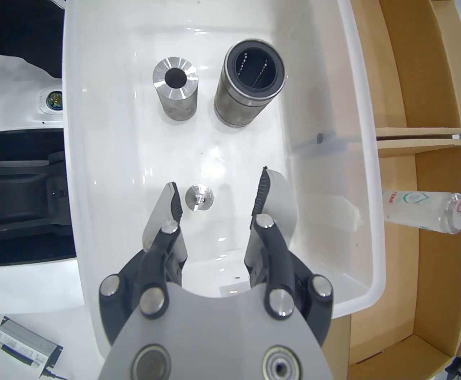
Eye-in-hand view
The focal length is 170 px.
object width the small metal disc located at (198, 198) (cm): 3
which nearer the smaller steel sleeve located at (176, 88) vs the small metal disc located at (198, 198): smaller steel sleeve
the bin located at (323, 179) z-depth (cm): 16
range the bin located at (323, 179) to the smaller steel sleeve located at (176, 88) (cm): 16
